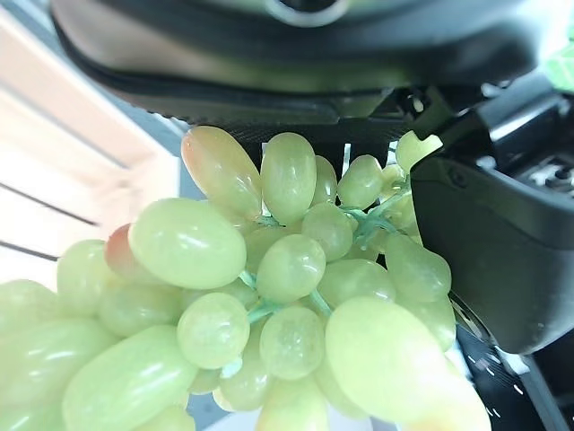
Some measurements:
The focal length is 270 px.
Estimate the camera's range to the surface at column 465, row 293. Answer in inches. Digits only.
3.0

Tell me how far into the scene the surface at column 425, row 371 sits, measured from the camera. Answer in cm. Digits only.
6.0

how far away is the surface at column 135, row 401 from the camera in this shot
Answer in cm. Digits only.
6.4

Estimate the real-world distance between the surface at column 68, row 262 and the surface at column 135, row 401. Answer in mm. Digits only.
45

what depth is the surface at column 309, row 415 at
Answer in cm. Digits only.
7.0

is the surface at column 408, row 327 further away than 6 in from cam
no

